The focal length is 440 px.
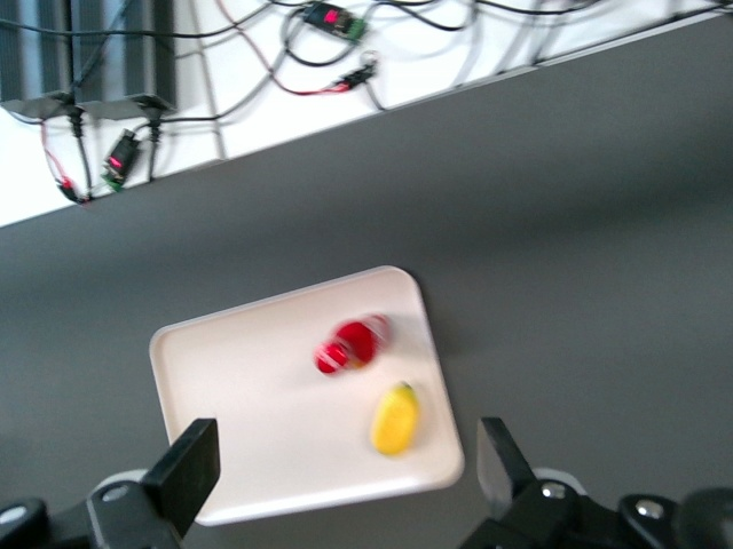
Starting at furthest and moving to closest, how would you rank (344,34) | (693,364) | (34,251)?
(34,251)
(344,34)
(693,364)

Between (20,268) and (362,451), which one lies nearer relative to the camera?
(362,451)

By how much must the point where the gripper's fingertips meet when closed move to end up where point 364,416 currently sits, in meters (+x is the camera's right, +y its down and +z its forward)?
(0.001, 0.121, 0.387)

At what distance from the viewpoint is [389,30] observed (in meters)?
0.56

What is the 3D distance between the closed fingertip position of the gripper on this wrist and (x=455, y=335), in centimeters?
38.7

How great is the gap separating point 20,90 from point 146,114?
0.16m

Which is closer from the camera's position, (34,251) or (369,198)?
(369,198)

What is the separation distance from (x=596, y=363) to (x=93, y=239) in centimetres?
67.9

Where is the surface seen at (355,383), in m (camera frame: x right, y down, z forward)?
(-0.020, 0.134, 0.546)

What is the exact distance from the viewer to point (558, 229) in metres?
0.51

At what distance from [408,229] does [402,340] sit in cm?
13.5

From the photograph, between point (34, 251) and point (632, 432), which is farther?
point (34, 251)

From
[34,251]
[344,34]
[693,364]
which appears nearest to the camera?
[693,364]

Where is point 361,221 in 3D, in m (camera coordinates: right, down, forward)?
(-0.013, -0.067, 0.551)

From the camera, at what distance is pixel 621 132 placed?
0.50 meters

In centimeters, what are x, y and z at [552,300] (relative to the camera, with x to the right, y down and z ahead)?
(20.8, 2.9, 50.7)

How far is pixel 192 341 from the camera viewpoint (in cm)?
58.9

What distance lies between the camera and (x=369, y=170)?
0.55 meters

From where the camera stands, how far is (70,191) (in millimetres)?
630

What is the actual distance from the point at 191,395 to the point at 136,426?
0.10 m

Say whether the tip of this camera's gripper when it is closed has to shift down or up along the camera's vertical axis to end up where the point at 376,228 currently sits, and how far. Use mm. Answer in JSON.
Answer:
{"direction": "up", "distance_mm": 112}

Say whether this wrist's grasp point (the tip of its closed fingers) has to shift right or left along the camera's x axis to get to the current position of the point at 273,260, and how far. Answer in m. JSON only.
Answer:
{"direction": "left", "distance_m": 0.117}

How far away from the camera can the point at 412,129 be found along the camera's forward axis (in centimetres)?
54.3

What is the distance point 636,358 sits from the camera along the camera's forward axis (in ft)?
1.60

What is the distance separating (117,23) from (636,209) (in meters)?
0.68

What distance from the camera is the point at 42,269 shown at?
25.10 inches

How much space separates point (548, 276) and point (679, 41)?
0.980 feet
